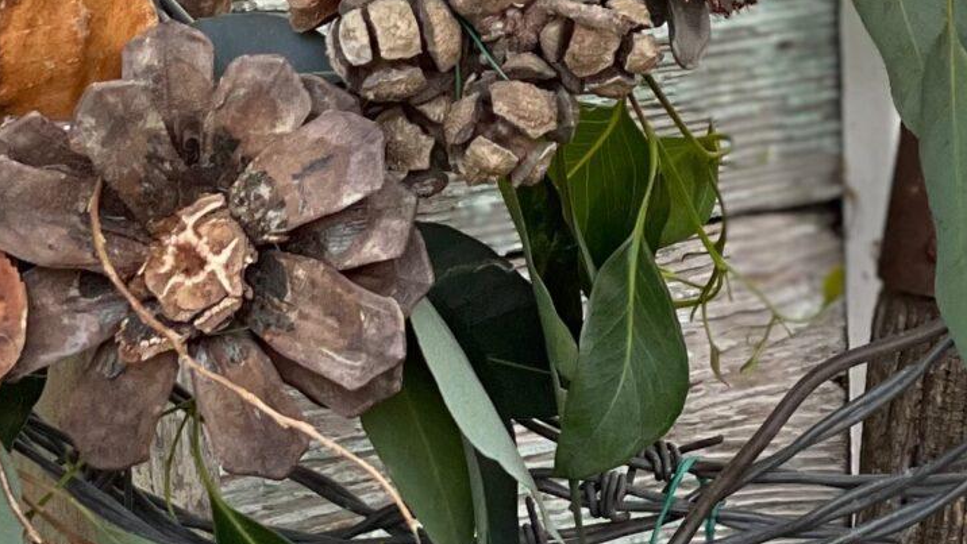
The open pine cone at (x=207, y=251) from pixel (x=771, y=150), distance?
I'd say 48.5 centimetres.
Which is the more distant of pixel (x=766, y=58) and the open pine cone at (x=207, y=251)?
I think pixel (x=766, y=58).
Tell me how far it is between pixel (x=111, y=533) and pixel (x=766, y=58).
Straight line: 43.0 centimetres.
